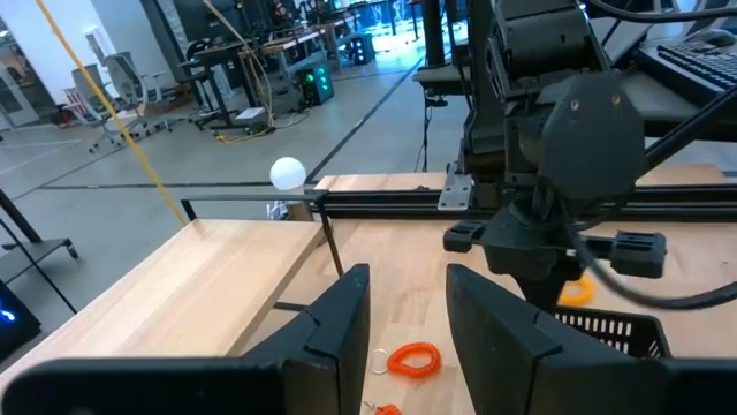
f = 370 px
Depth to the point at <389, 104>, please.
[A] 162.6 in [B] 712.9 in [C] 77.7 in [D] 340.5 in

[A] 162.6 in

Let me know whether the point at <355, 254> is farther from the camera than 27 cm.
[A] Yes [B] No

[A] Yes

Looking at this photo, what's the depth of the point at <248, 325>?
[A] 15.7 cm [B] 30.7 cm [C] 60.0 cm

[B] 30.7 cm

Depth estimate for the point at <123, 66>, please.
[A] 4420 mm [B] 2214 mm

[A] 4420 mm

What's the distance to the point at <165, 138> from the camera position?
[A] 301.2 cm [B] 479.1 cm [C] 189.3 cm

[B] 479.1 cm

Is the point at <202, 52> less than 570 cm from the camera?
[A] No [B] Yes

[B] Yes

